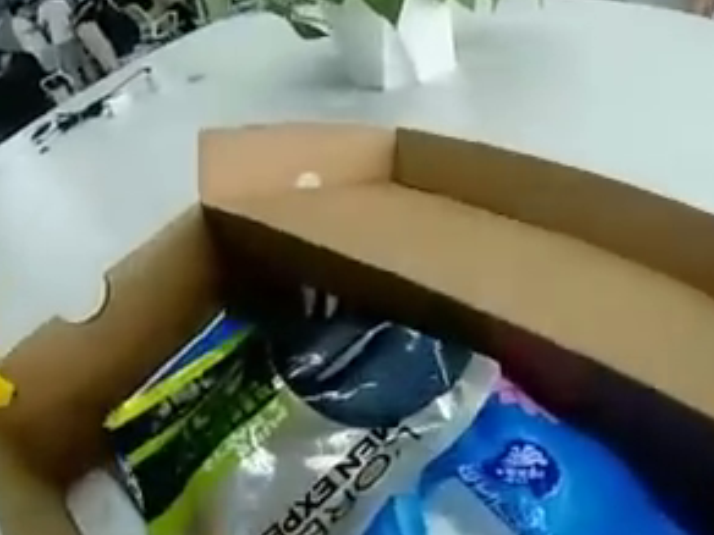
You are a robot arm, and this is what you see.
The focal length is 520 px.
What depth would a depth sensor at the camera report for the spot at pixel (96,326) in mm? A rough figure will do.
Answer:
220 millimeters
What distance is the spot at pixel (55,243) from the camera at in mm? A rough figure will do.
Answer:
498 millimeters
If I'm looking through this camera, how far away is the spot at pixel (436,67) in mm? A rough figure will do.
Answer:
575 millimeters
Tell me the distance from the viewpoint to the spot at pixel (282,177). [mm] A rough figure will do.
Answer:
289 millimeters
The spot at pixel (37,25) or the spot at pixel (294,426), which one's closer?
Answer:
the spot at pixel (294,426)
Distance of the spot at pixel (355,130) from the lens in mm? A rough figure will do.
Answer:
324 millimeters
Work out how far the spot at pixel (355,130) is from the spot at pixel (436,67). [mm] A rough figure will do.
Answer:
307 millimeters
